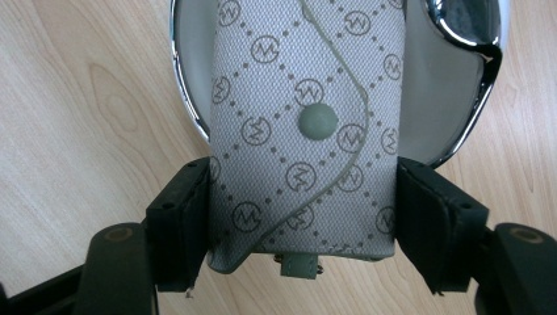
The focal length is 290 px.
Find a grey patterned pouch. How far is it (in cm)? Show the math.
Pixel: (305, 131)
Opposite edges: (210, 135), (396, 137)
Size in pixels = √((396 - 210)² + (137 - 135)²) = 186 px
True size ≈ 5.4 cm
Distance = focal length · true size / size in pixels = 290 · 5.4 / 186 = 8.4 cm
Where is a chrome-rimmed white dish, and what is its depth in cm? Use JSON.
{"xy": [452, 106], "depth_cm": 11.5}
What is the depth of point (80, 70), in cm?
16.6
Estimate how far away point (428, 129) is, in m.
0.12
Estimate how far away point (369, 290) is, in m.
0.25
